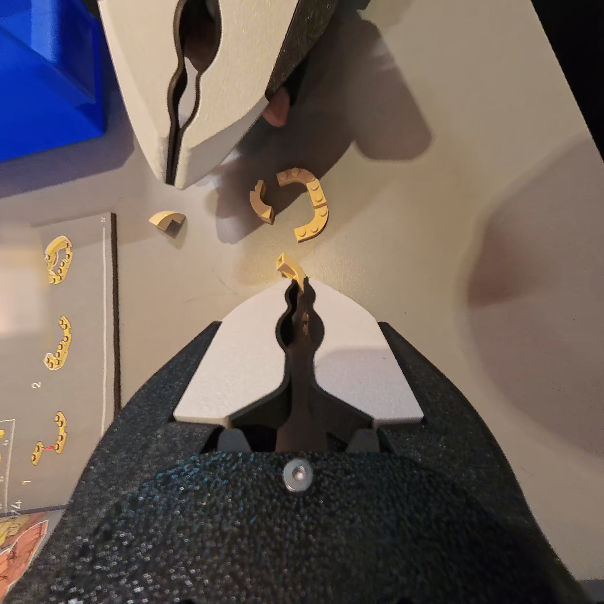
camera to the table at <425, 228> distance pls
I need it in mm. 150 mm.
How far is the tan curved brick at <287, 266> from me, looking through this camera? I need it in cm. 14 cm.
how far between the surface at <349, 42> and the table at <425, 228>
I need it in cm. 14 cm.
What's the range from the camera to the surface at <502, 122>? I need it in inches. 6 in.
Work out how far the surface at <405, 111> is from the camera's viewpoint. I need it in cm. 16 cm.
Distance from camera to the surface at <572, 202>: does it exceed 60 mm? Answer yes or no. Yes.
